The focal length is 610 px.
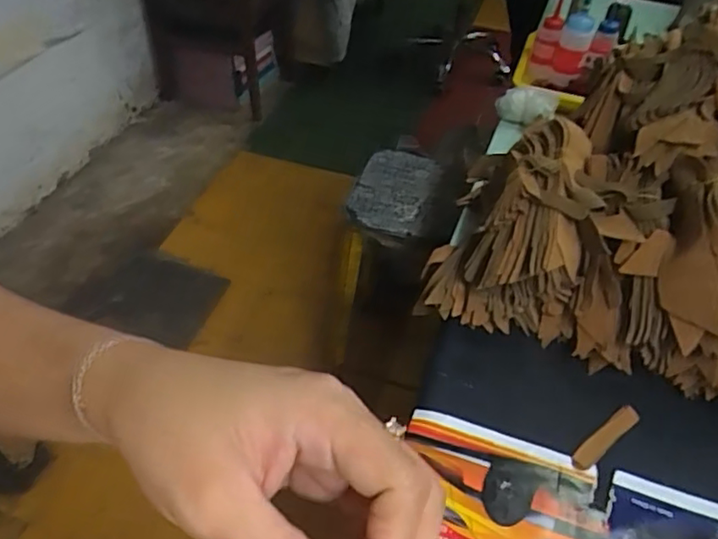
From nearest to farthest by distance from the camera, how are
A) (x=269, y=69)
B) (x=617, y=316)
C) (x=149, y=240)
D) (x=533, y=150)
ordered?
(x=617, y=316) → (x=533, y=150) → (x=149, y=240) → (x=269, y=69)

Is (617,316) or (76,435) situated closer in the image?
(76,435)

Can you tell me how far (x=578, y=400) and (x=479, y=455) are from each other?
0.13 meters

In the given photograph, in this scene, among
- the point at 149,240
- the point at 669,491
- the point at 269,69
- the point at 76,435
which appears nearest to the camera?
the point at 76,435

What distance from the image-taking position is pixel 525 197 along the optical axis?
2.269ft

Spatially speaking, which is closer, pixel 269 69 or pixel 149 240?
pixel 149 240

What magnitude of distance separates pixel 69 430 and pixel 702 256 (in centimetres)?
57.7

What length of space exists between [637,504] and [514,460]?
0.12 meters

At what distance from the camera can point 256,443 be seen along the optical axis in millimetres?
191

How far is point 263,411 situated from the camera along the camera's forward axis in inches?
7.56

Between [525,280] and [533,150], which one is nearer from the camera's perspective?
[525,280]

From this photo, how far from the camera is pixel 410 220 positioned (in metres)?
1.16

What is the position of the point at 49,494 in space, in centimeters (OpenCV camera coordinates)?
(-67.1, 48.7, 132.4)

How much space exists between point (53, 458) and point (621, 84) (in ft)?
4.38

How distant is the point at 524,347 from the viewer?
71.2cm

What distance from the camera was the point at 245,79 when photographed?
2.28m

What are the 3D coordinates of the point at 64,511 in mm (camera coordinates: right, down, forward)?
(-635, 521, 1317)

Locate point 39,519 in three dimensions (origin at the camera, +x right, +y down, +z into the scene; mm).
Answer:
(-683, 533, 1306)

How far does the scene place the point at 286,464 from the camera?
198mm

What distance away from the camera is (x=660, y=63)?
0.75 meters

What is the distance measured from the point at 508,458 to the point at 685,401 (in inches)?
8.07

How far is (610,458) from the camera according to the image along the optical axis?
0.60m

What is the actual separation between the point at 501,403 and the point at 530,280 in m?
0.14
